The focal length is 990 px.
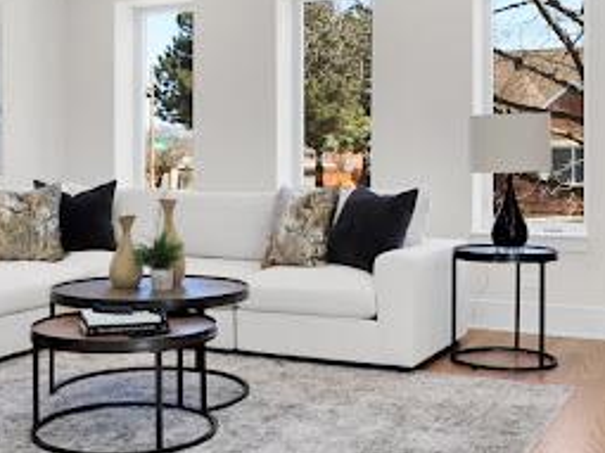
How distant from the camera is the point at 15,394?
4069 millimetres

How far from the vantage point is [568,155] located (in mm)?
5839

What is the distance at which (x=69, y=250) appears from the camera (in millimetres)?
5621

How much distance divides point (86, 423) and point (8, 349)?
1.28 metres

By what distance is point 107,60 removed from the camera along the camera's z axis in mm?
6953

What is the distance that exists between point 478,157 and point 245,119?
77.8 inches

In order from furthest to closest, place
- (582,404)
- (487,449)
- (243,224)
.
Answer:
1. (243,224)
2. (582,404)
3. (487,449)

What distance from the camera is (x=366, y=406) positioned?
398 centimetres

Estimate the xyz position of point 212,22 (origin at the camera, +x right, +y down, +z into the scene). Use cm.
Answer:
(-61, -138, 657)

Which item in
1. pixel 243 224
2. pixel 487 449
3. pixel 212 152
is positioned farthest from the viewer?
pixel 212 152

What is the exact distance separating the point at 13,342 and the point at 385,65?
2797 millimetres

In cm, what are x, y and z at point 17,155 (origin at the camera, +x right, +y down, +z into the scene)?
(-194, -49, 663)

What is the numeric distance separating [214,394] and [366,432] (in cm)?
77

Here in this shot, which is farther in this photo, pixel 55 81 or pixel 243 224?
pixel 55 81

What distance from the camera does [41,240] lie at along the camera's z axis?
532cm

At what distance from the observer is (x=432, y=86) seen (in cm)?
595

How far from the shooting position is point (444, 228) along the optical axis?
5.97 meters

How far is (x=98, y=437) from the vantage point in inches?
137

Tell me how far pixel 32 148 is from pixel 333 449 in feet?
13.5

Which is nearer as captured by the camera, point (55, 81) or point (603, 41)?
point (603, 41)

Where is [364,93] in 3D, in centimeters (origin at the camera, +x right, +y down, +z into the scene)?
(39, -86, 635)

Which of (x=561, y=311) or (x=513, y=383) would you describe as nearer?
(x=513, y=383)

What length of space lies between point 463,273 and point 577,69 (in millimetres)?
1365
